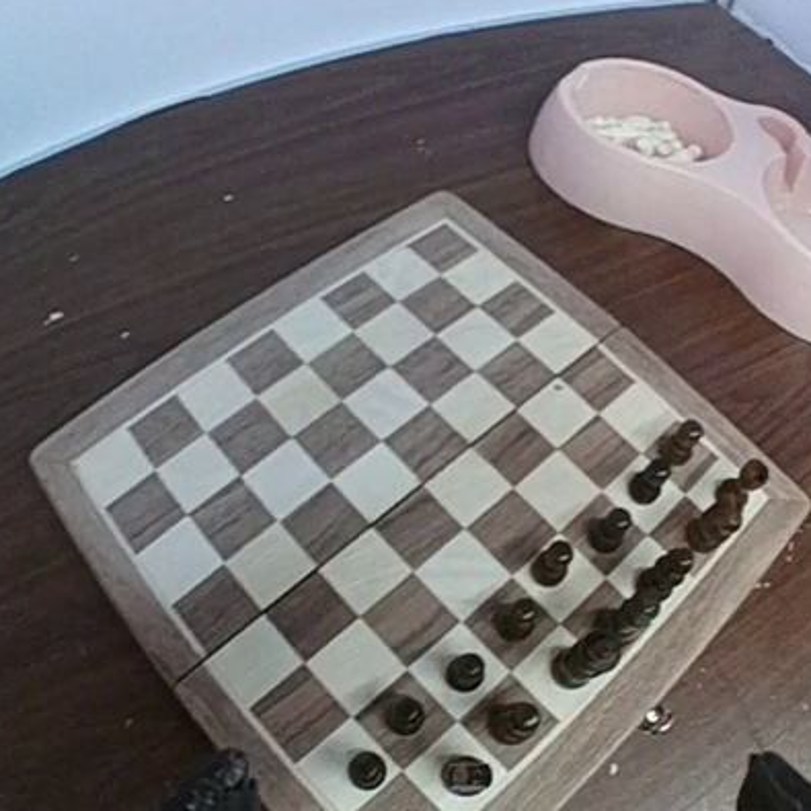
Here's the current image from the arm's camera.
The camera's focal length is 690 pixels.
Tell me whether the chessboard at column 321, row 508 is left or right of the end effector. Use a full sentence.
For alignment with the chessboard at column 321, row 508, the direction of travel is left.
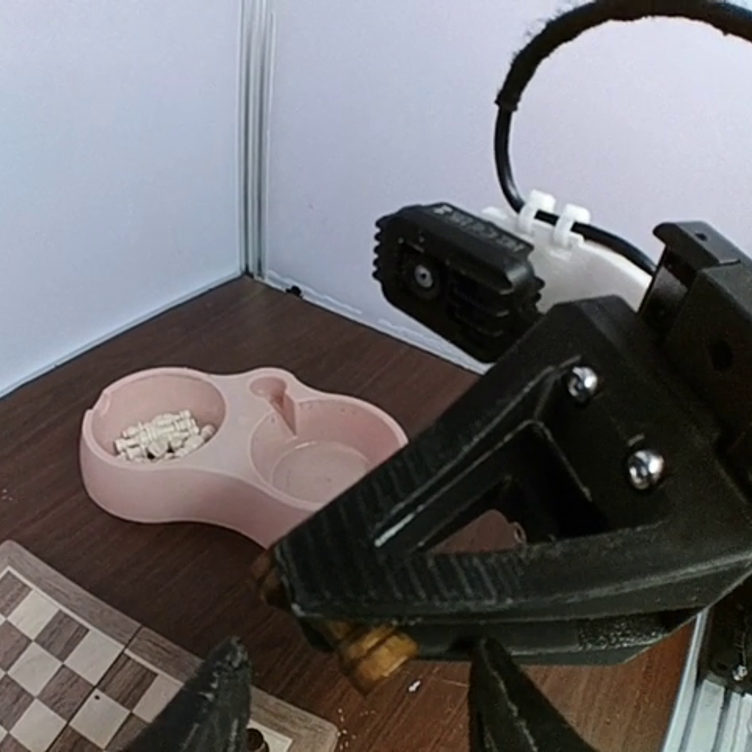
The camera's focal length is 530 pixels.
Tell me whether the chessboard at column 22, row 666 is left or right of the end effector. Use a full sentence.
For alignment with the chessboard at column 22, row 666, the direction of travel is left.
